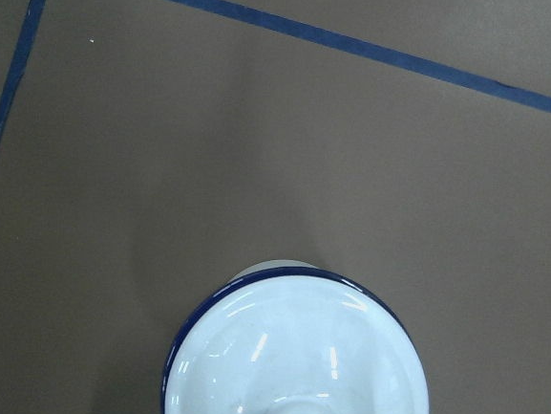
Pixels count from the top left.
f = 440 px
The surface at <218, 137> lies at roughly 11.1 inches from the camera.
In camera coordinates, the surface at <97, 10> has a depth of 11.1 inches.
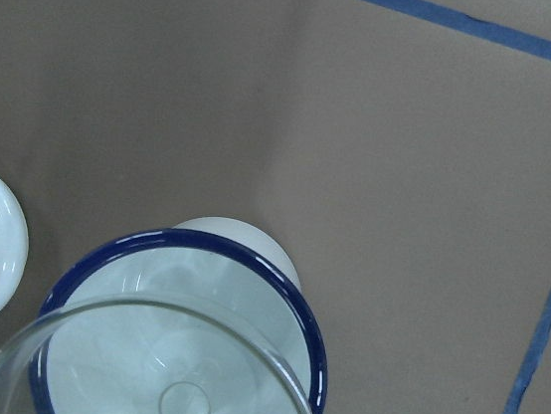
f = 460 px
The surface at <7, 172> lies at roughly 10.3 inches from the camera.
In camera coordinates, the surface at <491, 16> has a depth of 9.7 inches.
